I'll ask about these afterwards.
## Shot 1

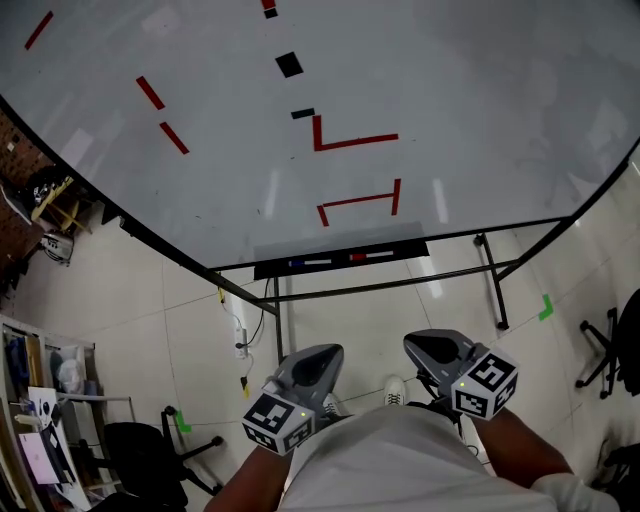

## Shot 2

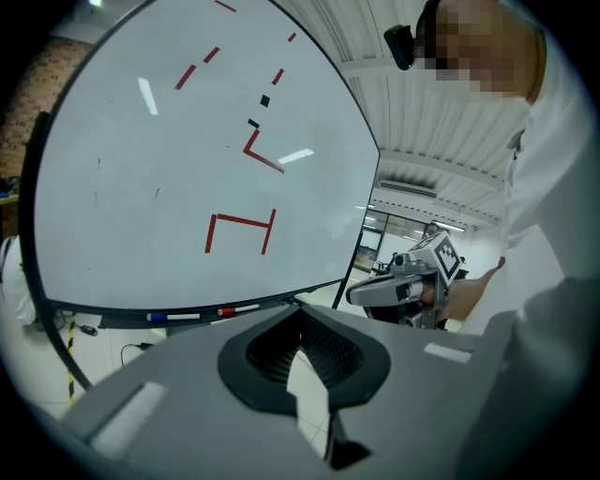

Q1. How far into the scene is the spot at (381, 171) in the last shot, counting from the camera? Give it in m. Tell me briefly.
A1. 2.850 metres or so.

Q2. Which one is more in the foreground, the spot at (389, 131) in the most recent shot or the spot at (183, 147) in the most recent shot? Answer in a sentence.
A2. The spot at (183, 147) in the most recent shot sits closer.

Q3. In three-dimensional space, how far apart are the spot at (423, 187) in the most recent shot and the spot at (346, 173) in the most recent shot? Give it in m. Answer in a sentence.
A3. My estimate is 3.410 metres.

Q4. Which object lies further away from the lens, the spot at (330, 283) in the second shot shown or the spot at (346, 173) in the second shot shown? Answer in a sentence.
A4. The spot at (330, 283) in the second shot shown, it's more distant.

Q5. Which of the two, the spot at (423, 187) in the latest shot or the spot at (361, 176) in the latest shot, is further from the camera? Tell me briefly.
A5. the spot at (423, 187) in the latest shot

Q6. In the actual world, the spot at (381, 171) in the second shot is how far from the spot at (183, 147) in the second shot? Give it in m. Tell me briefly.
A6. Around 3.661 metres, point to point.

